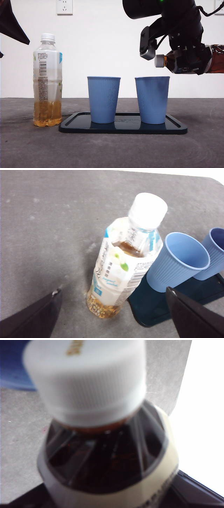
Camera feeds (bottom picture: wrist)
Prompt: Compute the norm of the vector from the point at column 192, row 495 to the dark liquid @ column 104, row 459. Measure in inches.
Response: 1.7 in

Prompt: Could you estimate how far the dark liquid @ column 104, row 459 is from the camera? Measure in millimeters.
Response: 61 mm

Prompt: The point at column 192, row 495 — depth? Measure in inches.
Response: 2.8 in

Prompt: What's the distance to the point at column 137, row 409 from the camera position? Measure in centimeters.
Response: 9.6 cm

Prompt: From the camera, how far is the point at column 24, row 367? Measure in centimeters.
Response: 16.2 cm

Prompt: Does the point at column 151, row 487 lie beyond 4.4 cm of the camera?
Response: yes

